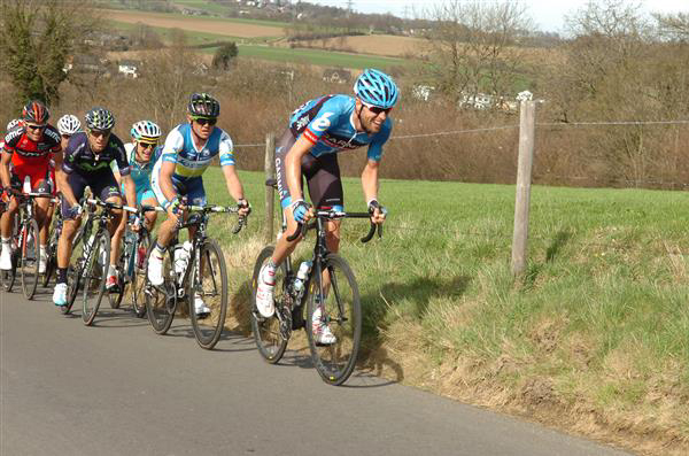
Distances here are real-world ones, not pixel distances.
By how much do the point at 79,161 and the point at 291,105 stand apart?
1696 inches

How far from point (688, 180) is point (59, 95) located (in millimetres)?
46623

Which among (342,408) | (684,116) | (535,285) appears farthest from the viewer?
(684,116)

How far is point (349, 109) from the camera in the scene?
7.42 metres

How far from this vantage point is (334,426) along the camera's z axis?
6.23m

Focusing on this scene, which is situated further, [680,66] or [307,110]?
[680,66]

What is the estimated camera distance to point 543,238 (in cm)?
994

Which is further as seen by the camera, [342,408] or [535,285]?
[535,285]

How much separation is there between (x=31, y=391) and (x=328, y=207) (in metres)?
2.62

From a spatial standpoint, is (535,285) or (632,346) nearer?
(632,346)

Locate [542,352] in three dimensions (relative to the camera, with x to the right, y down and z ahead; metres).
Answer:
(1.37, 0.86, 6.85)

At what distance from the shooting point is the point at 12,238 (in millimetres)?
12906

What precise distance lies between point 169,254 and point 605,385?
488 cm

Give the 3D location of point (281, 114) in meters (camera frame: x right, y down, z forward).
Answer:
(-3.31, -6.01, 52.38)

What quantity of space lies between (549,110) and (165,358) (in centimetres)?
4014

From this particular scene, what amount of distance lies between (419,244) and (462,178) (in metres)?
26.7

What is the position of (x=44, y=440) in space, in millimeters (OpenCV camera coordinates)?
(-1810, 1281, 5973)

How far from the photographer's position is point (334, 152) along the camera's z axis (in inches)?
307

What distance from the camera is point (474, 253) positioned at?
397 inches

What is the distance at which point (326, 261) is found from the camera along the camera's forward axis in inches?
294

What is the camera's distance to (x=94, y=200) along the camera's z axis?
1046 cm

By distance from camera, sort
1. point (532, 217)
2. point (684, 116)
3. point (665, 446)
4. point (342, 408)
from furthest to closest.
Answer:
1. point (684, 116)
2. point (532, 217)
3. point (342, 408)
4. point (665, 446)

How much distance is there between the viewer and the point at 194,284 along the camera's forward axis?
29.6 ft
